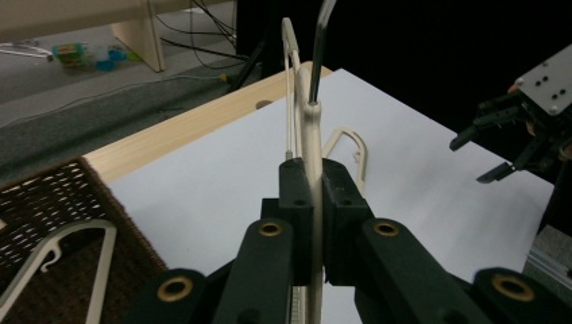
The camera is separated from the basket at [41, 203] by 0.305 m.
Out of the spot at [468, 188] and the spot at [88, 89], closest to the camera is the spot at [468, 188].
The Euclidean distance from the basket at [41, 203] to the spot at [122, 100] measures 1.493 m.
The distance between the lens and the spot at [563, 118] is 0.315 m.
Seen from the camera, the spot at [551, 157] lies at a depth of 0.331 m.
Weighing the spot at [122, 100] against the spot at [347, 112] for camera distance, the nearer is the spot at [347, 112].
